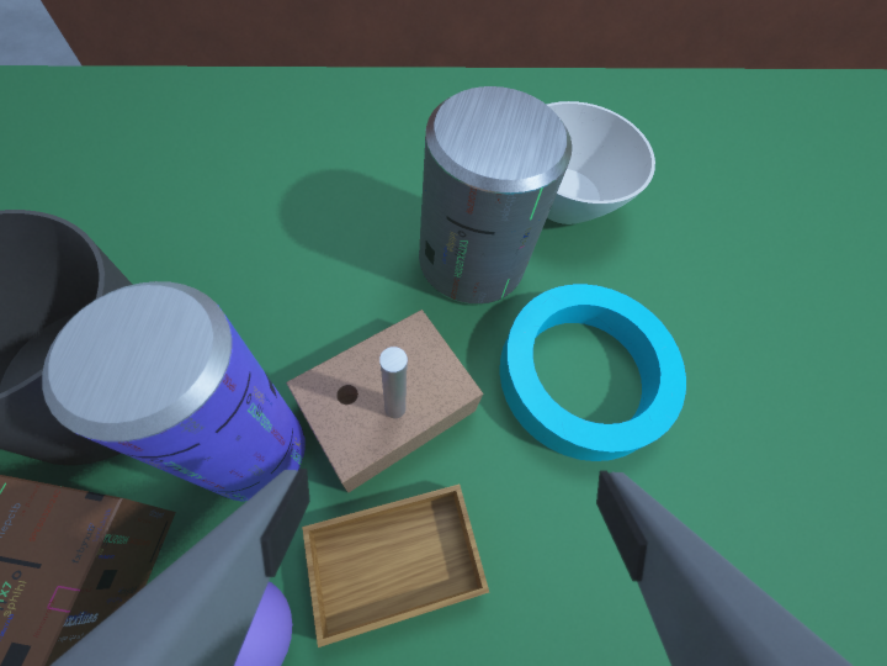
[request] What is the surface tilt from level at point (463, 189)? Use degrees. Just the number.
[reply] 89
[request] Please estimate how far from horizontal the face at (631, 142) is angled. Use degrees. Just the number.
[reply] 73
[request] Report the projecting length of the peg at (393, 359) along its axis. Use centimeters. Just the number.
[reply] 6.3
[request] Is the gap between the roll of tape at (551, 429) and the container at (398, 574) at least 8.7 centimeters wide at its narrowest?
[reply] No.
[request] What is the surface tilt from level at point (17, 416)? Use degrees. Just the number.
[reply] 89
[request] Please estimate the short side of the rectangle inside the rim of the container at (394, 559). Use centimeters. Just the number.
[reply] 4.5
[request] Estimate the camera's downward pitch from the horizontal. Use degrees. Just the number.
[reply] 63
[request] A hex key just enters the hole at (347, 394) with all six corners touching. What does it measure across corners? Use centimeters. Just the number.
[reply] 1.1
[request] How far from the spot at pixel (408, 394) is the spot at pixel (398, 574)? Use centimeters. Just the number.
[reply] 8.9
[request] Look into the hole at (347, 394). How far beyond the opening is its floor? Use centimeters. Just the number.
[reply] 1.5
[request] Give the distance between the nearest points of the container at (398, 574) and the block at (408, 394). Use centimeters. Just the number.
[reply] 1.3
